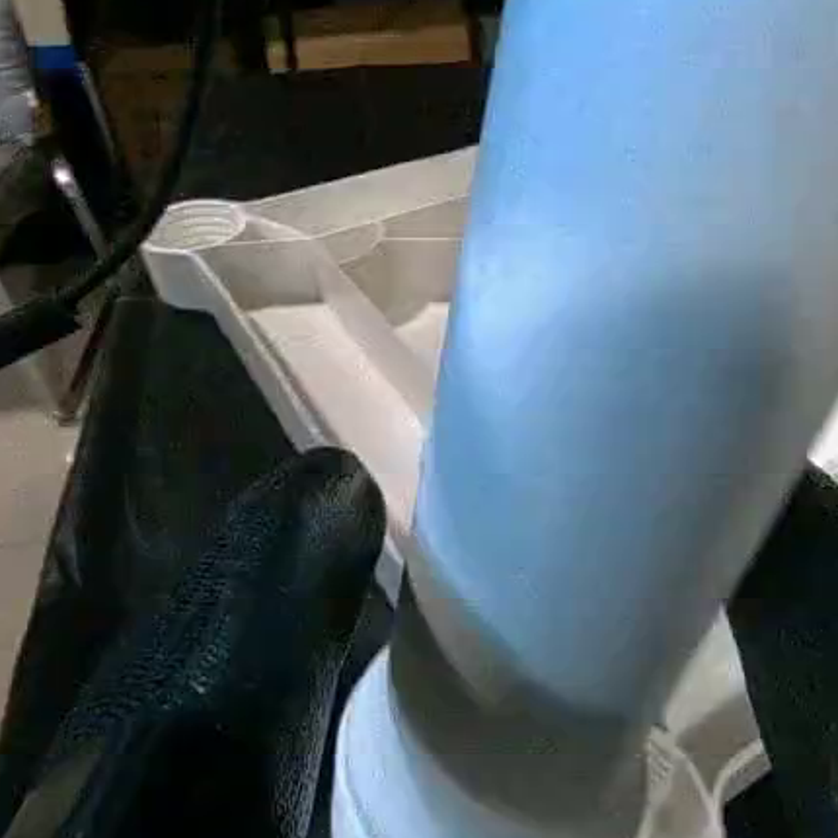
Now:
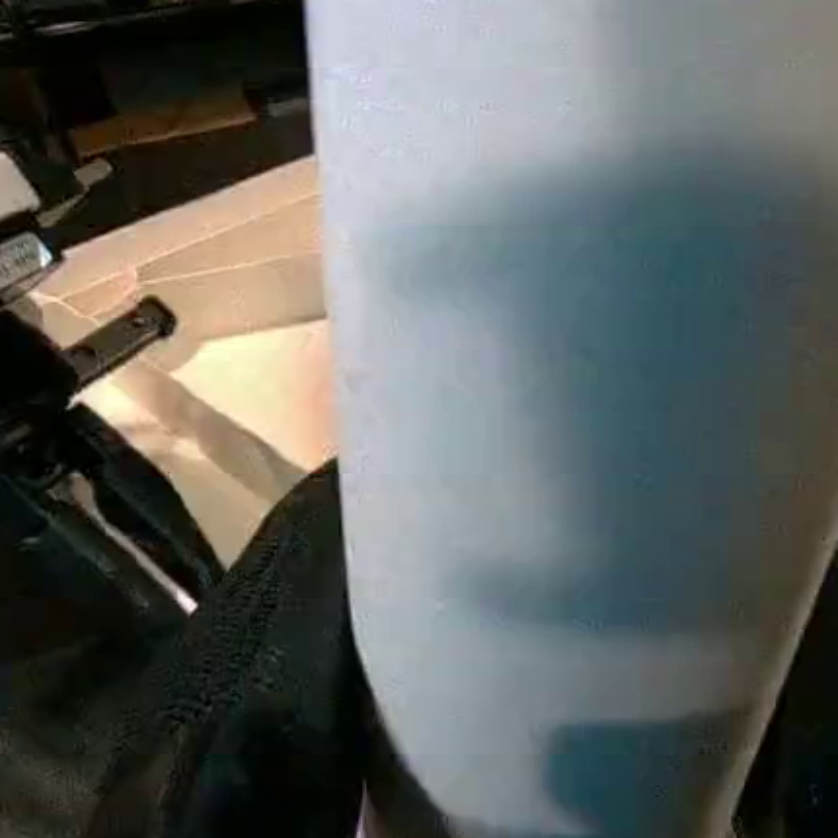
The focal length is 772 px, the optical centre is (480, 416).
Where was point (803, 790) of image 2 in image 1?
on the gripper
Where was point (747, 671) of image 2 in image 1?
on the gripper
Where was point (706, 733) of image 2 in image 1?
on the gripper
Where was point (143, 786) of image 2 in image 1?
on the gripper
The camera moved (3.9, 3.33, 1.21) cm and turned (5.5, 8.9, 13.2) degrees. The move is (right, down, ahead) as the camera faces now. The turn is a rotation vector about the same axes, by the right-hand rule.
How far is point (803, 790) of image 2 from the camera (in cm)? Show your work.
Match in image 1: it moves with the camera, so can't triangulate
Estimated depth ≈ 6.7 cm
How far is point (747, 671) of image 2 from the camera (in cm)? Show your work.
Match in image 1: it moves with the camera, so can't triangulate
Estimated depth ≈ 6.4 cm
